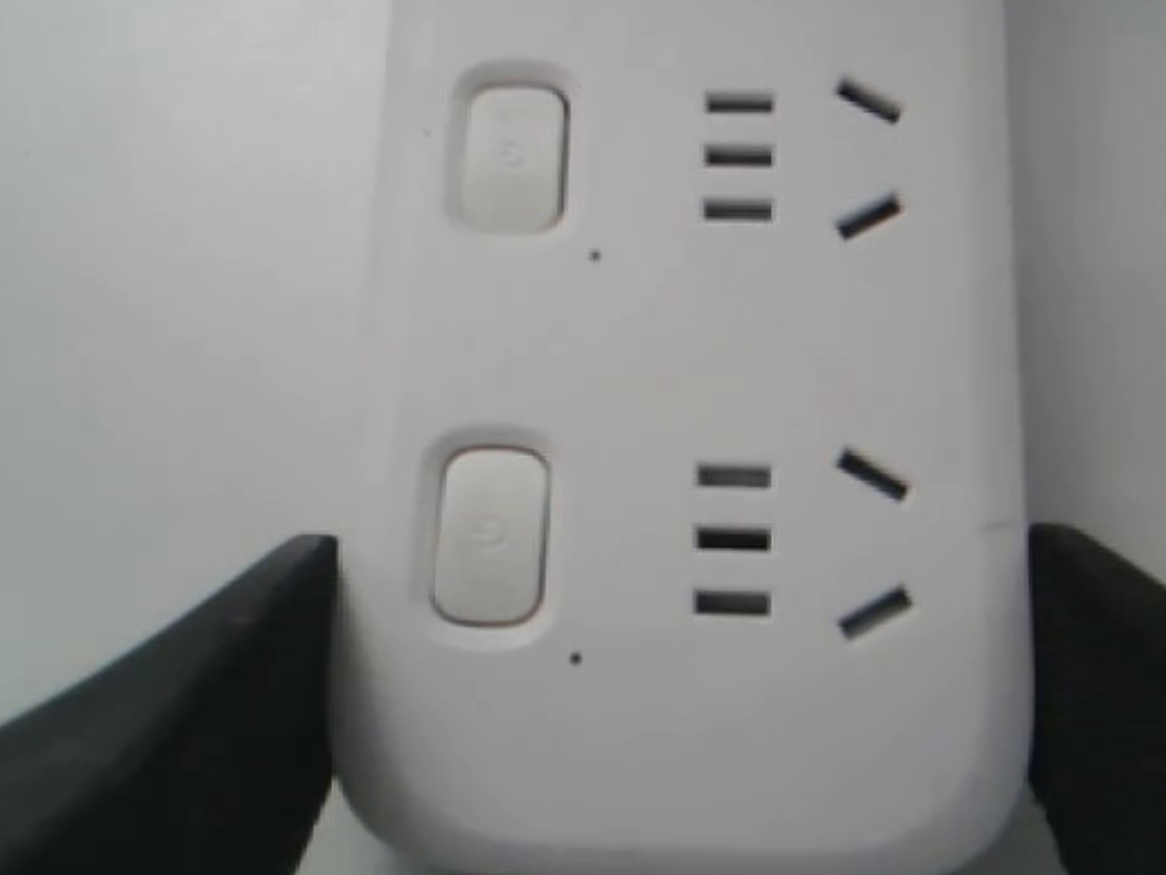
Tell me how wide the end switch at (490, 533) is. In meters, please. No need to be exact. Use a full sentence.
The end switch at (490, 533) measures 0.01 m across.
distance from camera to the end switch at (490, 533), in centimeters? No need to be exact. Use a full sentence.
In camera coordinates, the end switch at (490, 533) has a depth of 10 cm.
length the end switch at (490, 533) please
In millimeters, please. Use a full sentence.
Taking its longest dimension, the end switch at (490, 533) measures about 16 mm.
